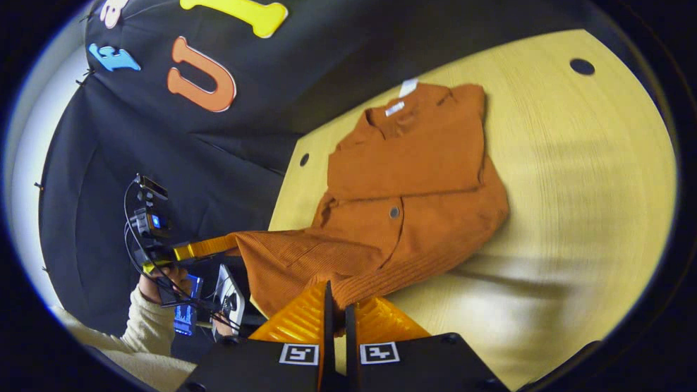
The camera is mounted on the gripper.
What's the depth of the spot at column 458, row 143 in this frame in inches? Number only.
13.3
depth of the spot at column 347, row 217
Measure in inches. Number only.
19.8
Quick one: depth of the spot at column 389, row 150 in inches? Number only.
18.4
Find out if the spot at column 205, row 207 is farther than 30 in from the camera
Yes.
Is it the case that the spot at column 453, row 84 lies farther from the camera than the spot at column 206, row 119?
No.
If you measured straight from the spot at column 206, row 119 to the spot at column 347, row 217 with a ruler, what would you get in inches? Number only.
27.5
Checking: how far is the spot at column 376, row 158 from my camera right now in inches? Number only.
19.2
